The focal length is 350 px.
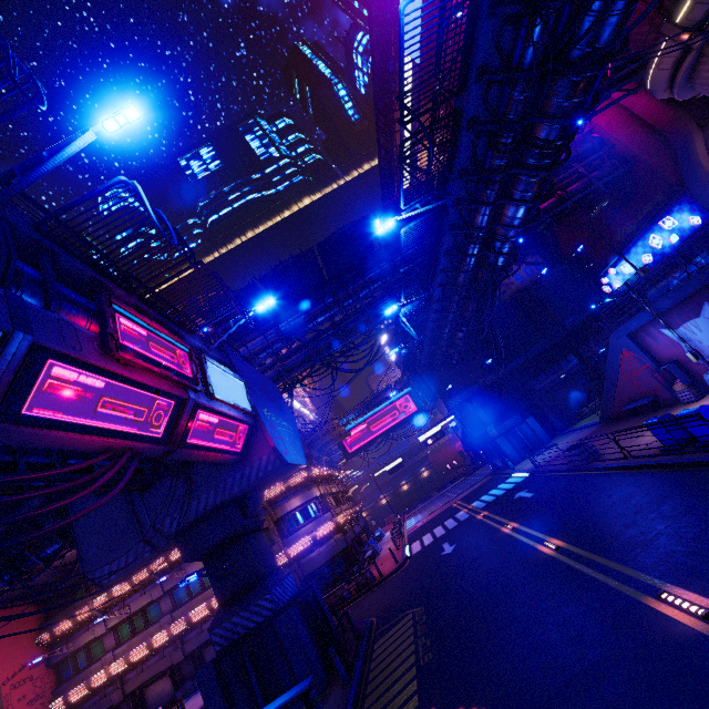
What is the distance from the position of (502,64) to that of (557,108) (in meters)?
2.15

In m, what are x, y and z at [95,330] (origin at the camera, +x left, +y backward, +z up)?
(6.19, -8.48, 0.57)

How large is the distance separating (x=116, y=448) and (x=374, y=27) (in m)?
51.7

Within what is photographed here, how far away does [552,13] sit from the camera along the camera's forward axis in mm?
8555

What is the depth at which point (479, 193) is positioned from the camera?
47.1ft

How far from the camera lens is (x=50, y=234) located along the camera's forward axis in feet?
26.4

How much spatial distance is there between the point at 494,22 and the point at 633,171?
26.8m

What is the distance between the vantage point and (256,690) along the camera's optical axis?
1216 cm

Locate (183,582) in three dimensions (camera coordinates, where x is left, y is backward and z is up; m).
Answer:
(5.64, -11.68, -7.50)

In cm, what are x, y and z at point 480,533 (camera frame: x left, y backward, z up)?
(-684, -1930, -974)

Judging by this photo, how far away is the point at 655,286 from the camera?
16359 mm

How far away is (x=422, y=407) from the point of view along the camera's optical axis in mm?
54500

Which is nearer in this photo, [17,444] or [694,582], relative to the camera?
[17,444]

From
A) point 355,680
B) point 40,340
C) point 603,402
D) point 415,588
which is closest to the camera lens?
point 40,340

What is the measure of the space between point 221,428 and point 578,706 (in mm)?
11229

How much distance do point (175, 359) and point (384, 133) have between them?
54.6 metres

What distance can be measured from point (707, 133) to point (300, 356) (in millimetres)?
31947

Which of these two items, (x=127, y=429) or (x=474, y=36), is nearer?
(x=127, y=429)

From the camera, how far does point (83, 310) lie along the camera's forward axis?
820 centimetres

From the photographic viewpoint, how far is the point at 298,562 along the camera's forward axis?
1094 inches

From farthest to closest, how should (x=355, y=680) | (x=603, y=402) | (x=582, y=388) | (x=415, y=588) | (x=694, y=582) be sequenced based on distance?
(x=582, y=388) > (x=603, y=402) > (x=415, y=588) > (x=355, y=680) > (x=694, y=582)

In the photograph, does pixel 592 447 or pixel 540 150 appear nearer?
pixel 540 150

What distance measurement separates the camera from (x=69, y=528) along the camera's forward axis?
702 inches
